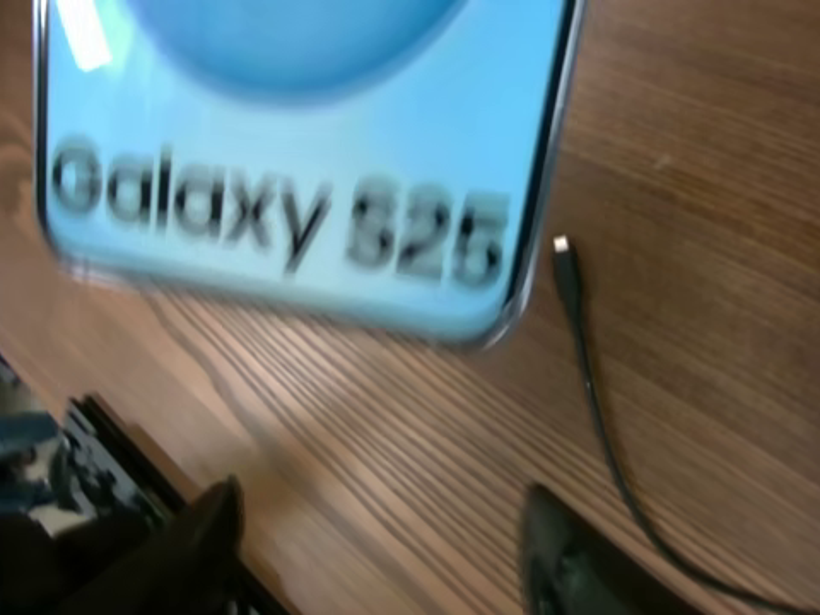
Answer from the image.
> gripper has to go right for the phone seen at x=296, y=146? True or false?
False
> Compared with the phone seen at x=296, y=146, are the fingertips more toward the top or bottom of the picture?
Bottom
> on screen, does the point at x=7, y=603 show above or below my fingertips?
Below
